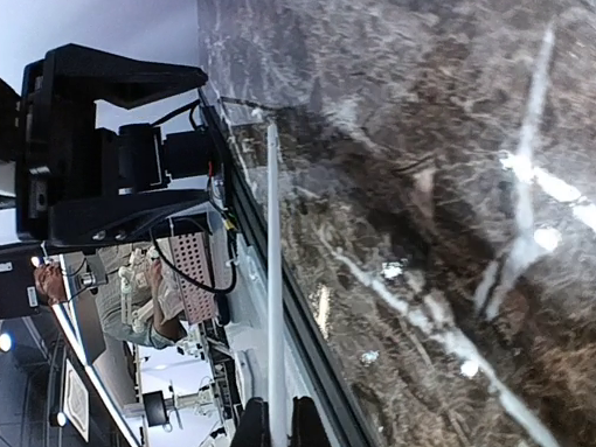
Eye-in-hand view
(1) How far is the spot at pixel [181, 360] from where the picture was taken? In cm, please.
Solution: Approximately 409.1 cm.
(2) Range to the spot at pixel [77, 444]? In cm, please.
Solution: Looks like 405.8 cm.
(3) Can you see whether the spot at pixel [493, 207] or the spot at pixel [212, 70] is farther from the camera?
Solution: The spot at pixel [212, 70], by depth.
